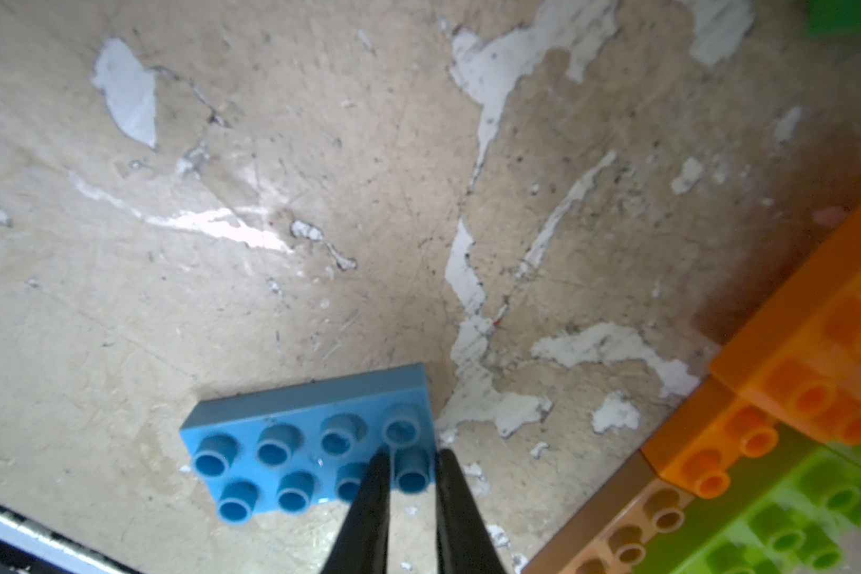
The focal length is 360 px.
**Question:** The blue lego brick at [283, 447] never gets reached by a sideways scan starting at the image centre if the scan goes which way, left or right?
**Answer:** right

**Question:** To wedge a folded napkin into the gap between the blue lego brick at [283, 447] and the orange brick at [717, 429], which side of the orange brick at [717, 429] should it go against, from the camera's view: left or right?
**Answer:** left

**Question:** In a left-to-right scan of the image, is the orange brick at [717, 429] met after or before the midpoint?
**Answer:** after

